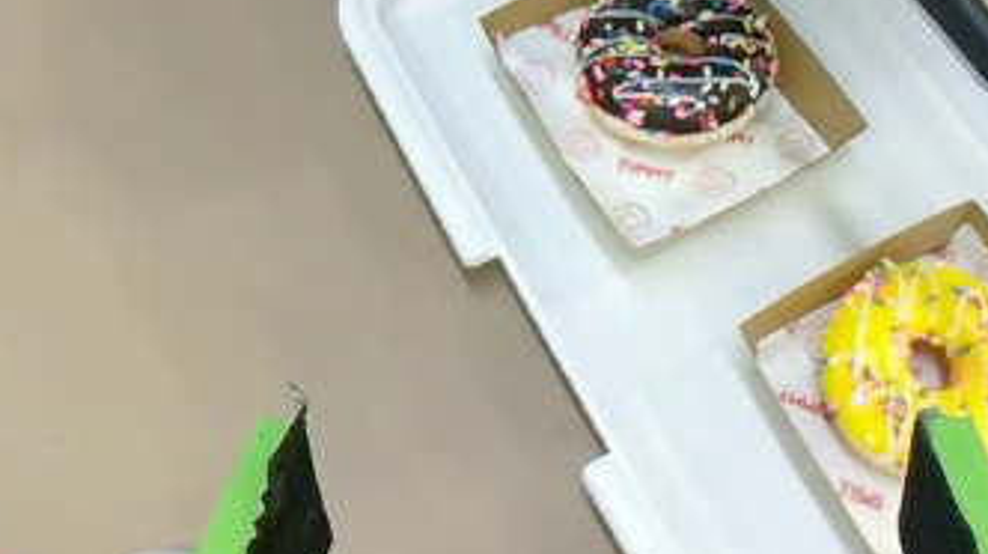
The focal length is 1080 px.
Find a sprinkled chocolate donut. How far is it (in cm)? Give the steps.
Location: (679, 61)
Edges: (578, 56), (775, 56)
Size in pixels = 775 - 578 = 197 px
Physical size ≈ 9.1 cm
Distance from the camera = focal length * physical size / size in pixels = 1080 * 9.1 / 197 = 49.9 cm
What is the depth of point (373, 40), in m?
0.503
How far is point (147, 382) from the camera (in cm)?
43.8
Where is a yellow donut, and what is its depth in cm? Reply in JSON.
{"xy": [924, 311], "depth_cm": 42.8}
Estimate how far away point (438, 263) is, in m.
0.475
